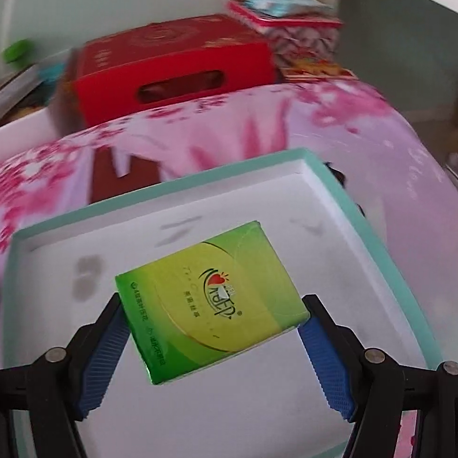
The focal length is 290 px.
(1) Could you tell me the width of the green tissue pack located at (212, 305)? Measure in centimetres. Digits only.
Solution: 6.2
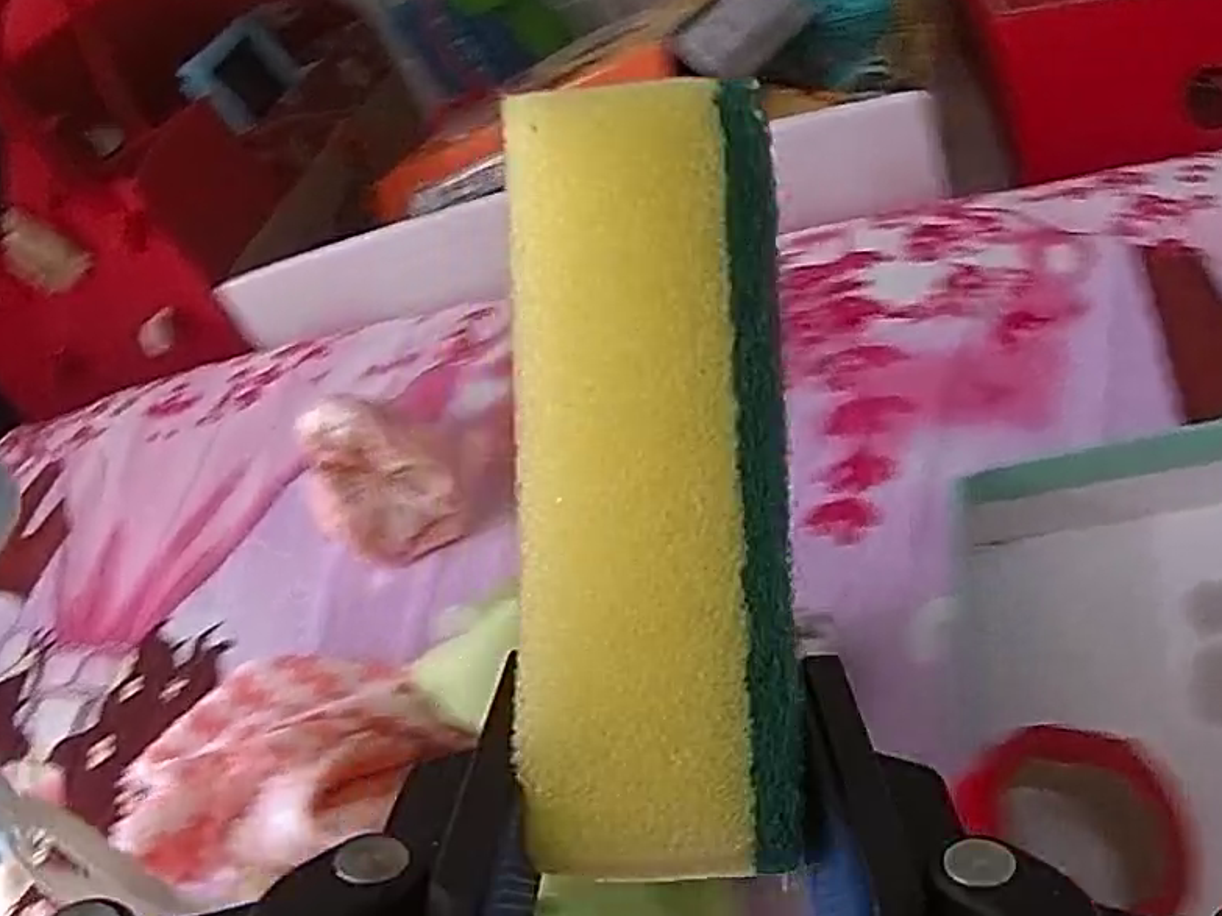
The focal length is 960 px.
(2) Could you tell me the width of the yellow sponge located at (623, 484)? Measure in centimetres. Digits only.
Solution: 2.8
